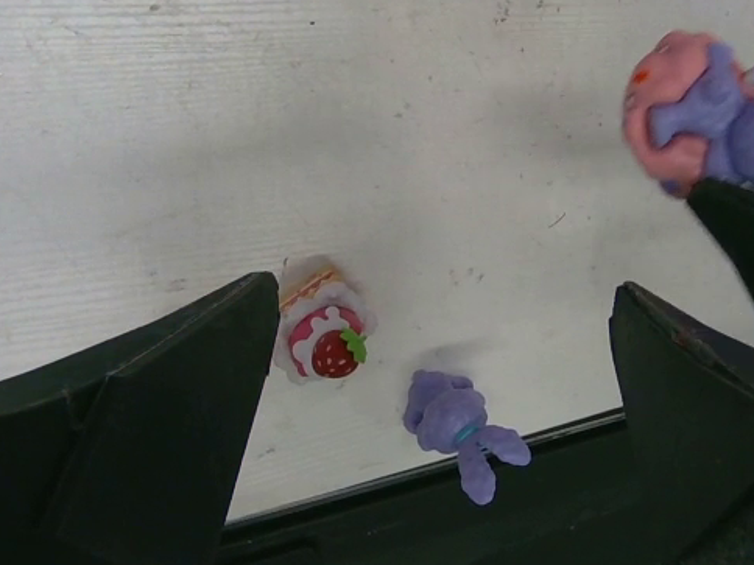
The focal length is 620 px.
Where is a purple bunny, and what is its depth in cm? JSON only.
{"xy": [446, 410], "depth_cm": 32.2}
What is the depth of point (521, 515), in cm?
41.3
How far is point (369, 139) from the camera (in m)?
0.325
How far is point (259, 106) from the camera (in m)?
0.300
